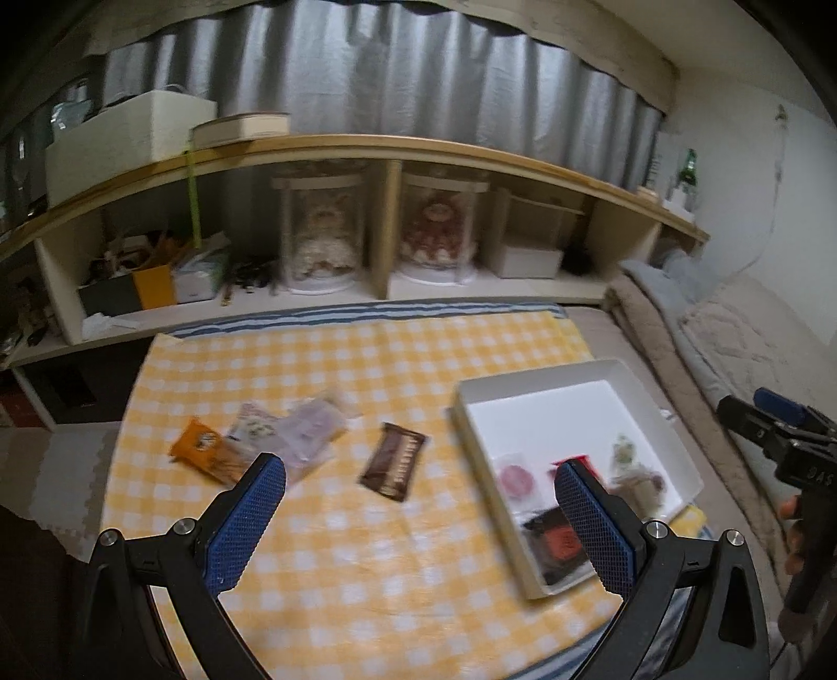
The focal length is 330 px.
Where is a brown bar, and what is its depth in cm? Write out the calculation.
Position in the image: (394, 462)
Edge pixels: (372, 454), (414, 469)
Size in the image = √((414 − 372)² + (469 − 454)²) = 45 px
Actual size ≈ 4.9 cm
Depth = focal length × actual size / size in the image = 330 × 4.9 / 45 = 35.9 cm
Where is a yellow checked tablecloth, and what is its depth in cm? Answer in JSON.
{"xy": [366, 565], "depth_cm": 26.7}
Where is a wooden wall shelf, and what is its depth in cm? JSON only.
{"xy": [398, 152], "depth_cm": 40.3}
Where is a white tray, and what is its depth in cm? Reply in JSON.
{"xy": [529, 529], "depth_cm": 29.7}
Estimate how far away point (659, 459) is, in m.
0.39
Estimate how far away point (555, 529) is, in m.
0.29
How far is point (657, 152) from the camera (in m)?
0.72
